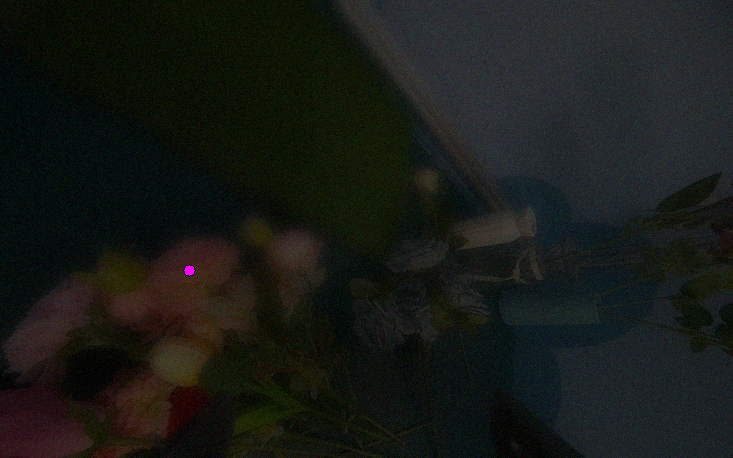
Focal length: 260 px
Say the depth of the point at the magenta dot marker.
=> 191mm
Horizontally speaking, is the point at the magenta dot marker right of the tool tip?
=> no
